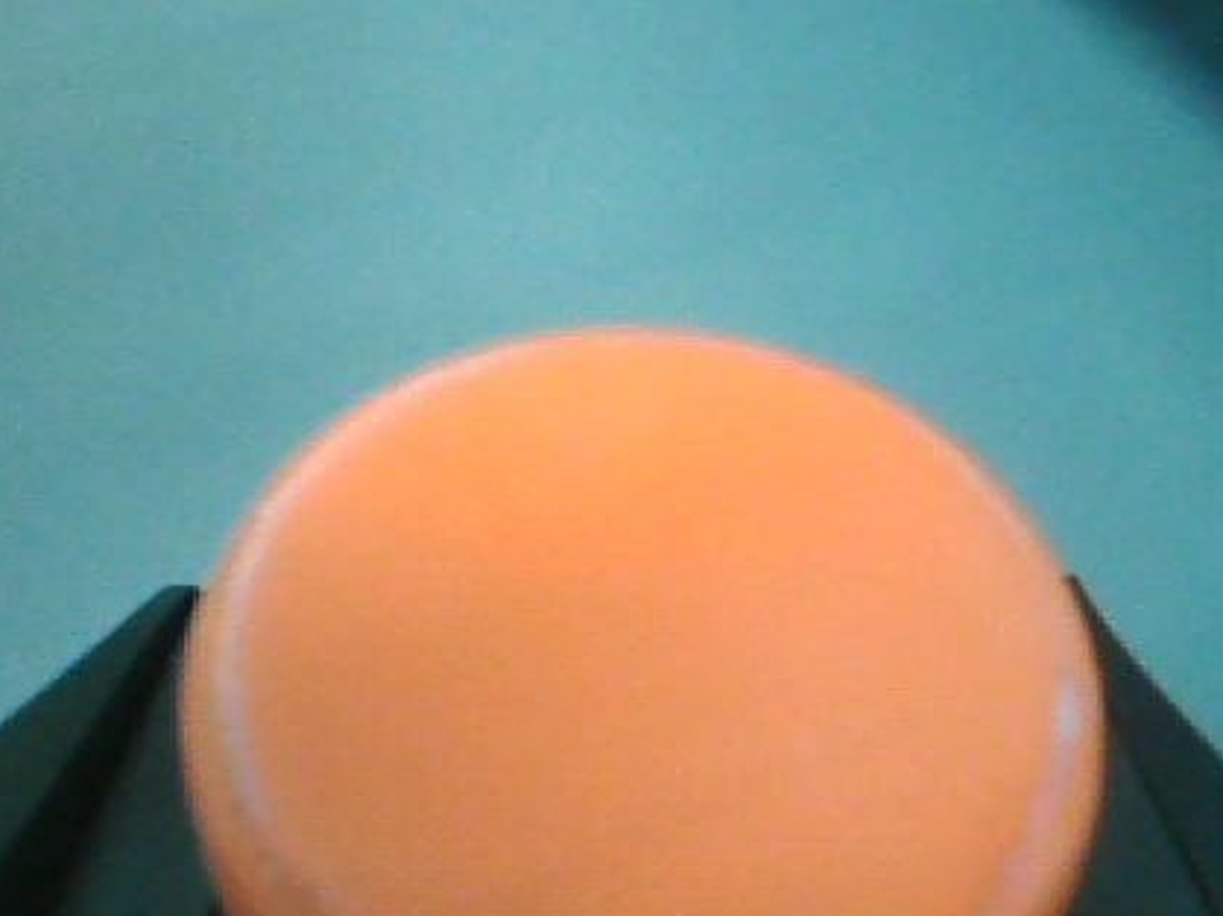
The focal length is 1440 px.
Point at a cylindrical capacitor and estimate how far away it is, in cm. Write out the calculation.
Position in the image: (642, 680)
Opposite edges: (182, 677), (1098, 677)
Size in pixels = 1098 − 182 = 916 px
Actual size ≈ 5.3 cm
Depth = focal length × actual size / size in pixels = 1440 × 5.3 / 916 = 8.3 cm
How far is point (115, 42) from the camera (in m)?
2.024
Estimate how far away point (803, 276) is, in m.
1.609
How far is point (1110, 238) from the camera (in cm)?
161.0
